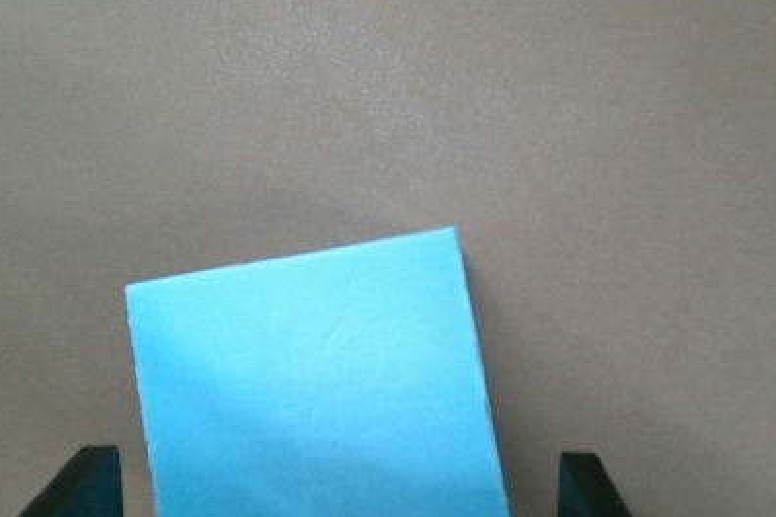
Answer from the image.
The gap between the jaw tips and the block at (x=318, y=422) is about 0.042 m.
